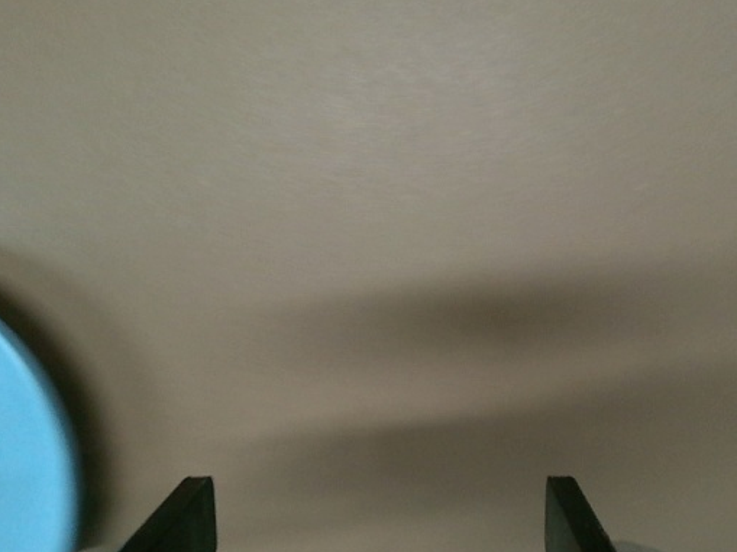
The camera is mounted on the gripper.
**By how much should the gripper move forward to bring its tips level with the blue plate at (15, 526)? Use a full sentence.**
Along the tool axis, the blue plate at (15, 526) sits beyond the tool tip by 3.1 inches.

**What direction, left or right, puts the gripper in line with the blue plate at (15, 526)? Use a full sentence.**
To bring the tool in line with the blue plate at (15, 526), nudge it left.

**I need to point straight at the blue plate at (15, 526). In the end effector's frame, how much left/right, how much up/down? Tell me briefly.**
Move 6.6 inches to the left and 2.2 inches down.

